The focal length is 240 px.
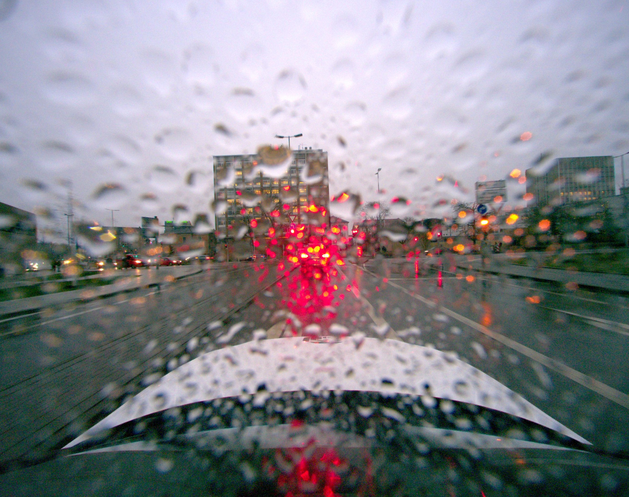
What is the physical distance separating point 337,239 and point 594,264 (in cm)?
1609

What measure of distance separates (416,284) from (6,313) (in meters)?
12.9

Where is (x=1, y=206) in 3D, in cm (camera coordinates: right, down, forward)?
(-3232, -406, 2398)

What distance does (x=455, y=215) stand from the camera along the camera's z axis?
1520 cm

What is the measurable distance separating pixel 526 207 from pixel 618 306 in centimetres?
977

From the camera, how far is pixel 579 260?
12.7m

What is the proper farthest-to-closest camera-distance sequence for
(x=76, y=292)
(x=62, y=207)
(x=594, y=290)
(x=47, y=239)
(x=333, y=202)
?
(x=333, y=202)
(x=47, y=239)
(x=62, y=207)
(x=76, y=292)
(x=594, y=290)

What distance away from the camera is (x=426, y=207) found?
15812 millimetres

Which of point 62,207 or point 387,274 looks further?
point 387,274

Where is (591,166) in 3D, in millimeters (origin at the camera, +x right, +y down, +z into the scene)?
(13614, -3950, 11739)

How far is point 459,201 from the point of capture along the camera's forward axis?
592 inches

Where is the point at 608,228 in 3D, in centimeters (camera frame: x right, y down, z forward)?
(6525, -402, 5299)

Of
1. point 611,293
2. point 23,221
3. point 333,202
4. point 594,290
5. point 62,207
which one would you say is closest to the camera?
point 611,293

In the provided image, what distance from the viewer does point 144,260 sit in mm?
31969

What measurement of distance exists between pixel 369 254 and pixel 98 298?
18584mm

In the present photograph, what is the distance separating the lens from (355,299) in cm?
2175

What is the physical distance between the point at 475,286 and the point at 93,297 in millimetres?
19005

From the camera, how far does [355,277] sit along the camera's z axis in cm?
2211

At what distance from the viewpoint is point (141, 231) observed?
2674cm

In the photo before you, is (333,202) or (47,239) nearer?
(47,239)

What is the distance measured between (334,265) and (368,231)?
4463 mm

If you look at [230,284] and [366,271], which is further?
[366,271]

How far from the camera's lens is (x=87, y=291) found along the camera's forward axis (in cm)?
1047
